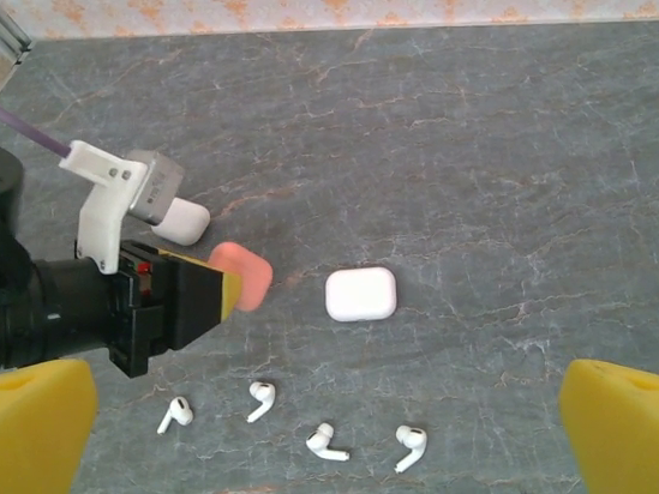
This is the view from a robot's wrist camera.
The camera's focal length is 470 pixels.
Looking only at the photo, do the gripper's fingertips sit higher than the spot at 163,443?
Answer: Yes.
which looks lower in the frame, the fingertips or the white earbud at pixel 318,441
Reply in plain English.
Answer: The white earbud at pixel 318,441 is lower in the frame.
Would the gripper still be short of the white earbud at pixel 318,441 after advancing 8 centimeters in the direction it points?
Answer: yes
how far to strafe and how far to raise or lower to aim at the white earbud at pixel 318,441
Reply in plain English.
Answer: Roughly 0.5 centimeters left and 24.0 centimeters down.
